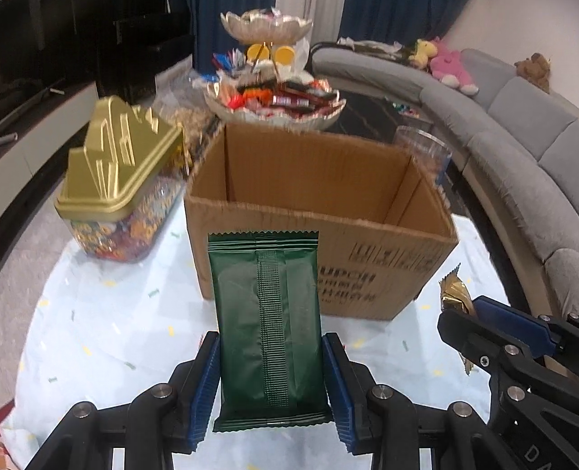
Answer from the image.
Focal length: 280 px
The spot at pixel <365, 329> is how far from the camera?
0.303 metres
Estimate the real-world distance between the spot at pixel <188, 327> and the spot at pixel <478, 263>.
0.464 metres
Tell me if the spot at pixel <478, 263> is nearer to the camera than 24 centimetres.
no
